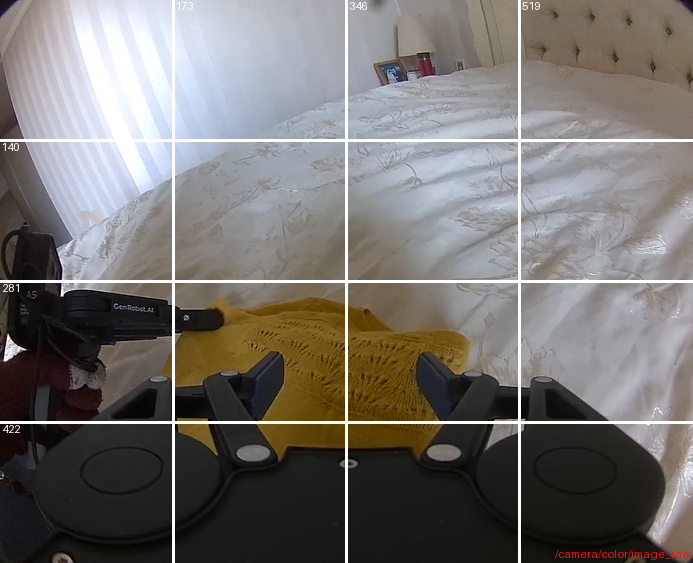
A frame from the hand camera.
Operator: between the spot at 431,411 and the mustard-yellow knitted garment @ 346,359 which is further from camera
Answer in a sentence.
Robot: The mustard-yellow knitted garment @ 346,359 lies farther out.
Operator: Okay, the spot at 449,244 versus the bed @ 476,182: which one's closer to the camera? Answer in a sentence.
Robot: Pretty sure it's the spot at 449,244.
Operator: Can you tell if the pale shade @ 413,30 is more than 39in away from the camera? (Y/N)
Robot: Y
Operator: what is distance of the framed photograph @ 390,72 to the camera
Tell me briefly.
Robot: Approximately 59.0in.
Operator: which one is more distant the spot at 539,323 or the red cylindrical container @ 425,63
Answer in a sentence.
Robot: My answer is the red cylindrical container @ 425,63.
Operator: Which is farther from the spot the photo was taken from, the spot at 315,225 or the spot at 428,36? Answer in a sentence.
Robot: The more distant is the spot at 428,36.
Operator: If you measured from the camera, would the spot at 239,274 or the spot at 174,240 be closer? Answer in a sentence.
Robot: That's the spot at 239,274.
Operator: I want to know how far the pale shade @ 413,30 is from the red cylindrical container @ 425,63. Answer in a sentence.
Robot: I'd say 13.1in.
